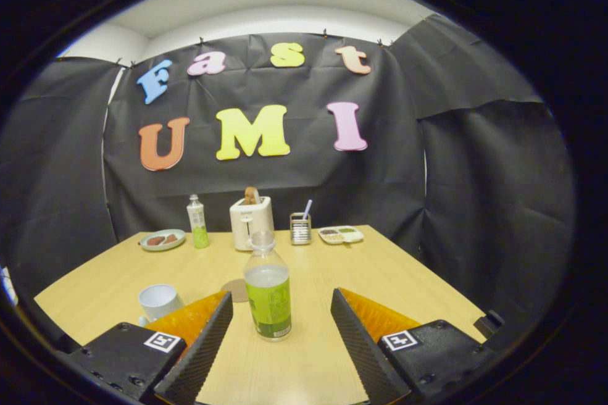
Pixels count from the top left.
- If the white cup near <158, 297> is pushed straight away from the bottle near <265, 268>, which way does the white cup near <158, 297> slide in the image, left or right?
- left
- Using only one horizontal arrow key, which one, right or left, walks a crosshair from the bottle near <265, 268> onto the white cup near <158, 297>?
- left
